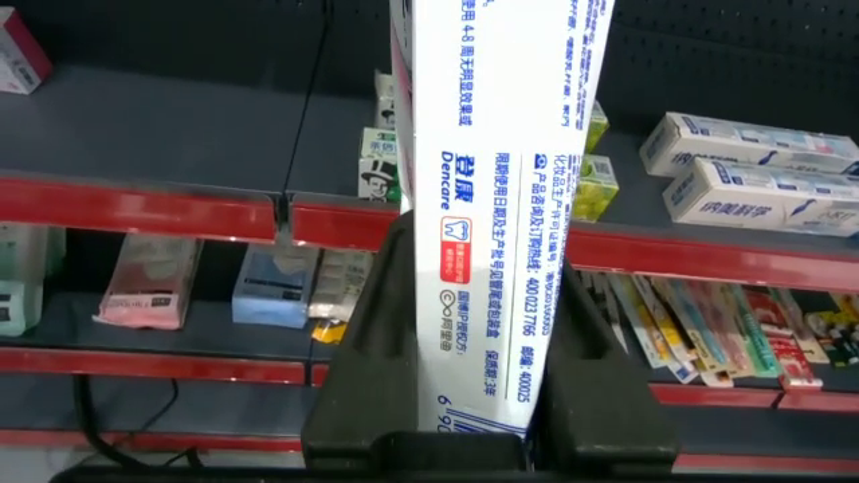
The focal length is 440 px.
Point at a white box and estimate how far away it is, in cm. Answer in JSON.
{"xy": [734, 195], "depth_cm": 39.2}
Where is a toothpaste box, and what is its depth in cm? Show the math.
Location: (144, 302)
Edges: (114, 273), (189, 289)
Size in the image = √((189 - 114)² + (289 - 273)²) = 77 px
Actual size ≈ 12.2 cm
Distance from the camera = focal length × actual size / size in the image = 440 × 12.2 / 77 = 69.7 cm
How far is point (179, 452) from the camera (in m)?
1.034
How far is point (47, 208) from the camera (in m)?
0.367
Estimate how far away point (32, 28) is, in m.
0.465
